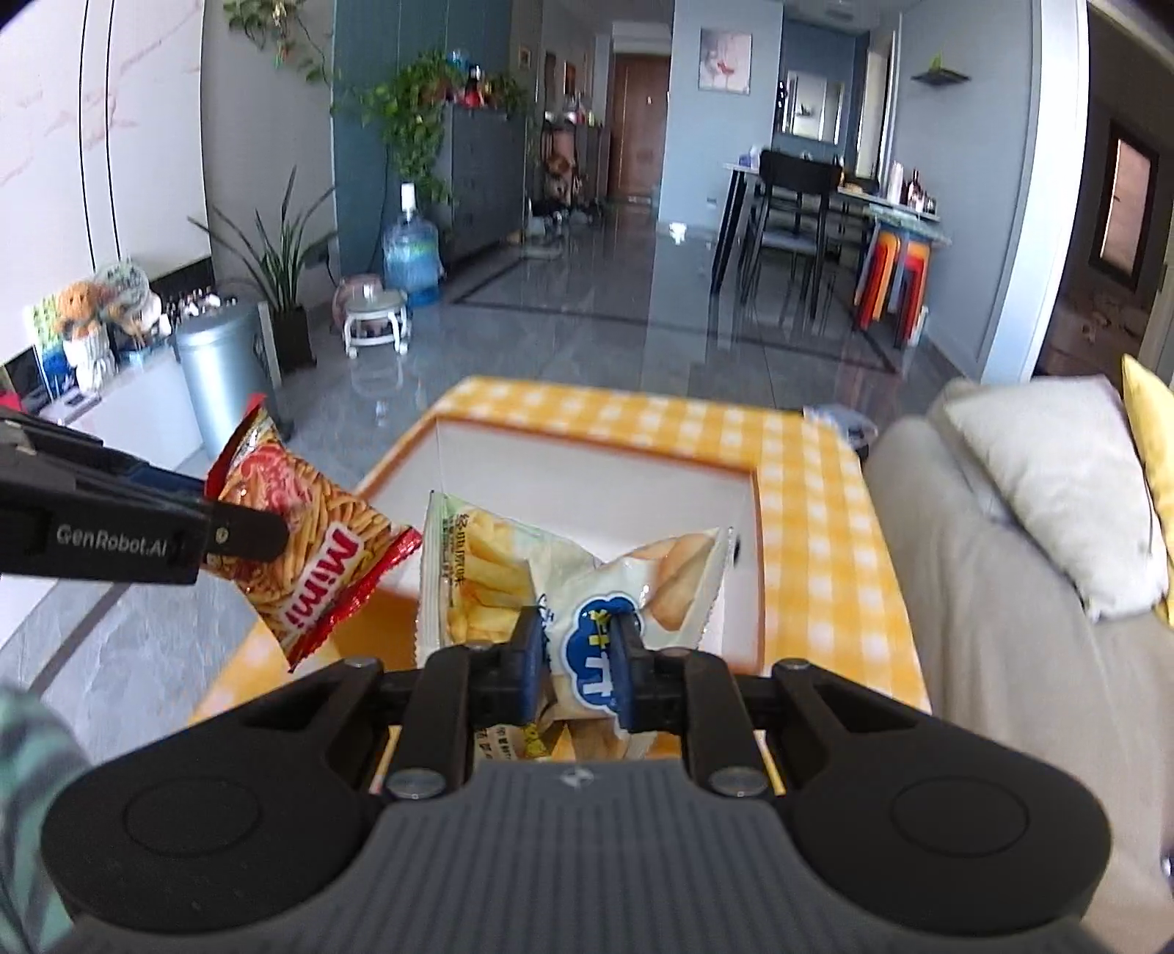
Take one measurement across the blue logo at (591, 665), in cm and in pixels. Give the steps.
Actual span ≈ 2.8 cm
Edges: (584, 704), (605, 598)
Span in the image = √((605 - 584)² + (704 - 598)²) = 108 px
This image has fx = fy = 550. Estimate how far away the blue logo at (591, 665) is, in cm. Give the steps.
Distance = focal length × actual span / span in the image = 550 × 2.8 / 108 = 14.3 cm
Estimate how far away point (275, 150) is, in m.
1.50
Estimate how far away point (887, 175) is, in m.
2.53
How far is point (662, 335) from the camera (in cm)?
214.9
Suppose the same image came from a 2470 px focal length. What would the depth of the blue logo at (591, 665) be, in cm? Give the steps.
Distance = focal length × actual span / span in the image = 2470 × 2.8 / 108 = 64.0 cm
